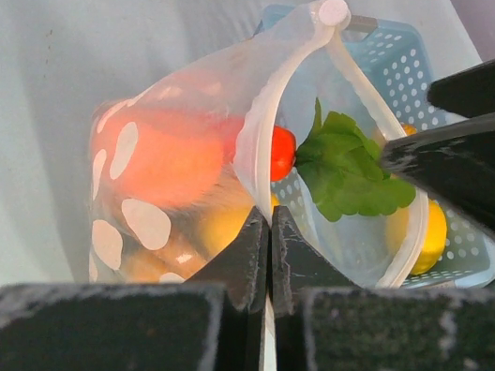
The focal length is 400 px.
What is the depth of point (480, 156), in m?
0.151
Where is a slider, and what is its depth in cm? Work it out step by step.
Location: (334, 11)
Edges: (317, 18), (347, 5)
Size in pixels = √((347 - 317)² + (18 - 5)²) = 33 px
Physical size ≈ 1.7 cm
Depth = focal length · physical size / size in pixels = 400 · 1.7 / 33 = 20.6 cm
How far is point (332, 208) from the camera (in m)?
0.284
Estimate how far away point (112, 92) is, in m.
0.377
